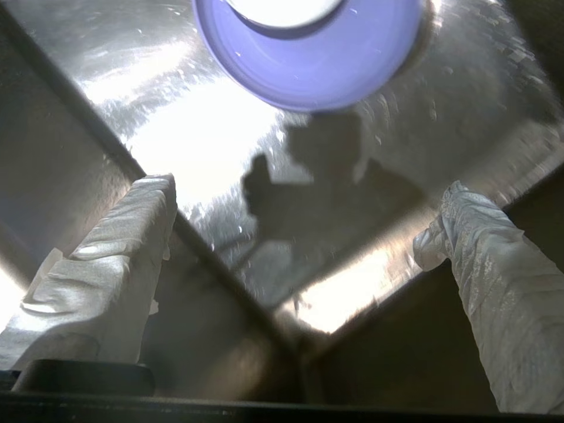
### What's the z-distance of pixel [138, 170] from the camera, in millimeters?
338mm

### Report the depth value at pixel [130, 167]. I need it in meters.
0.33m

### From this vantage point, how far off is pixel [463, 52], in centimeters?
34cm

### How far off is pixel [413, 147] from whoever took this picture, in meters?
0.35m

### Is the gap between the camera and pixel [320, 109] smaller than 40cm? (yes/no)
Yes

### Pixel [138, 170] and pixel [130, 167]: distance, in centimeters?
1cm

